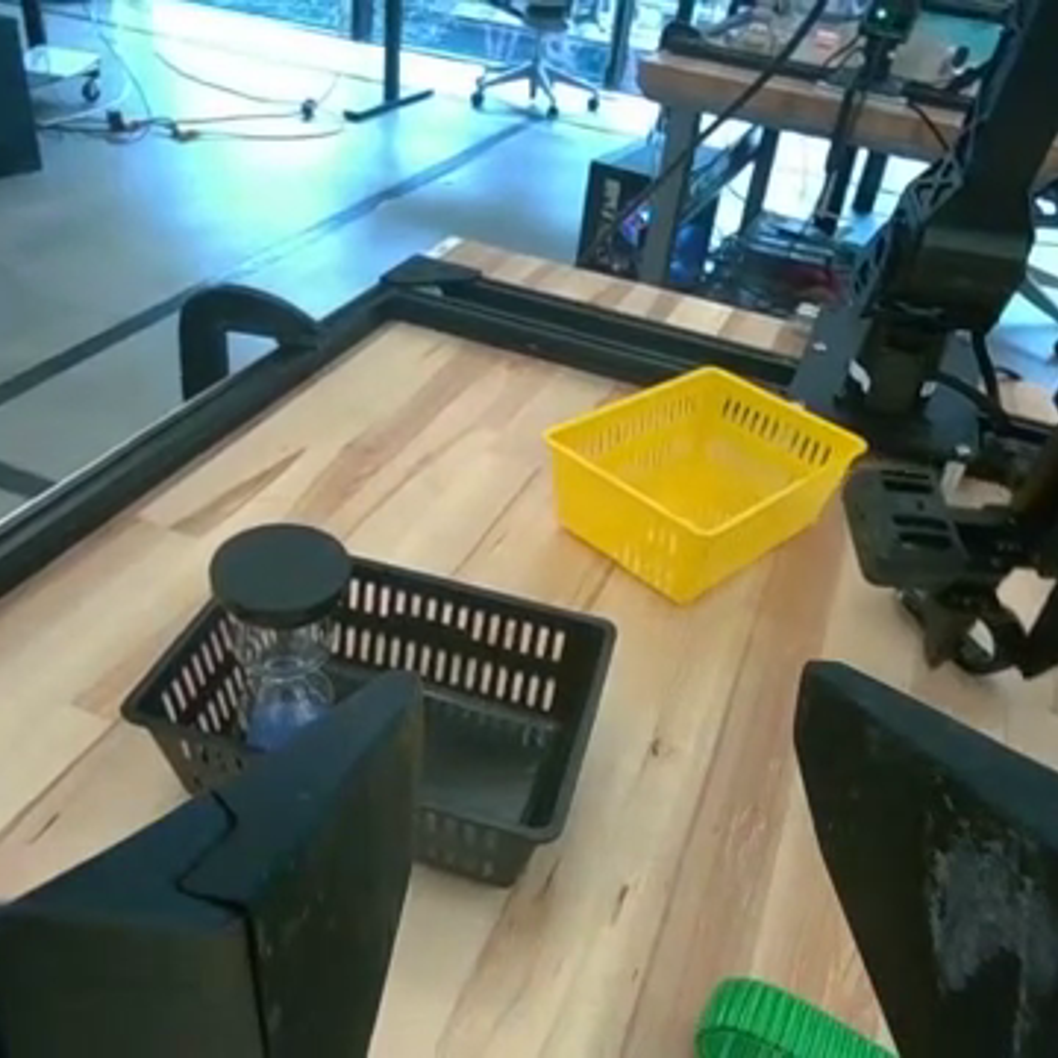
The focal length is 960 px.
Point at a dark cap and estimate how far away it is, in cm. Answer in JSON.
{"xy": [283, 562], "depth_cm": 31.7}
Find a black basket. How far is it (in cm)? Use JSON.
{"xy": [506, 656], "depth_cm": 39.8}
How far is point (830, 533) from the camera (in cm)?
55.3
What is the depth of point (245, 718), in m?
0.358
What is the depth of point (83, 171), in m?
3.470
